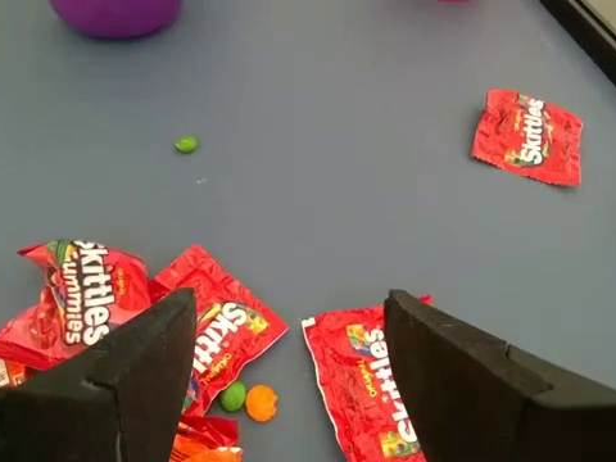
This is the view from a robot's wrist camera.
Splitting the image down the middle and listing items per half, on which half's list, left or right, does the purple basket seen at (103, 18) not appear?

Right

If this shot were displayed mirrored, like a selfie preview, is the red candy packet seen at (528, 134) on the right or left of the orange-red candy seen at (262, 397)?

Left

To wedge a folded napkin into the gap between the orange-red candy seen at (262, 397) and the red candy packet seen at (528, 134), which side of the orange-red candy seen at (262, 397) should it go against, from the camera's view: left or right?

Right

In a y-up frame laid over the photo, is the y component of the offset vector from the red candy packet seen at (528, 134) toward the orange-red candy seen at (262, 397) negative or positive?

Negative

